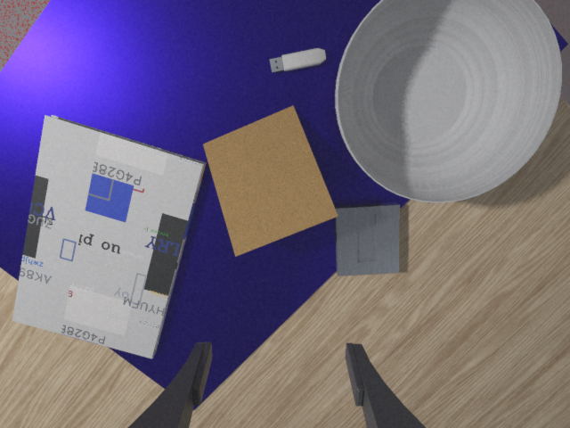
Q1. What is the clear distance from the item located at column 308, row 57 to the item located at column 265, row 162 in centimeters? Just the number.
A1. 3.2

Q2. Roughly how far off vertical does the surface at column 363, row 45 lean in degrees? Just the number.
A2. 37

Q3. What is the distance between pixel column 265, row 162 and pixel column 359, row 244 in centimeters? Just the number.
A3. 13.2

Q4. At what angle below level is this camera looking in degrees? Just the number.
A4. 75

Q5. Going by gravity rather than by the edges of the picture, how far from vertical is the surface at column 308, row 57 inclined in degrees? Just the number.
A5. 90

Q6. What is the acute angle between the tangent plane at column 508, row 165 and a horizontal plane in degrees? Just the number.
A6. 85

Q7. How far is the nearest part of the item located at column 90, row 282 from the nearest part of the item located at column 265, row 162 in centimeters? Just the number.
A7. 0.5

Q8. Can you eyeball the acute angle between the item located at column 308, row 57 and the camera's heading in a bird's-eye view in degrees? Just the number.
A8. 78

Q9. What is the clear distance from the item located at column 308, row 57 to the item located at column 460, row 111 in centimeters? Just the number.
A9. 3.0

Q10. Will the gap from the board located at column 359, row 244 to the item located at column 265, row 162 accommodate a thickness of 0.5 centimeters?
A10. Yes.

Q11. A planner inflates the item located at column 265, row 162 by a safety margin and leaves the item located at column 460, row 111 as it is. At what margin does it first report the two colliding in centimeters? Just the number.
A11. 3.3

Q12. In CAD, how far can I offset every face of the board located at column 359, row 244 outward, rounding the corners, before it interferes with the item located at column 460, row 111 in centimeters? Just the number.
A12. 3.5

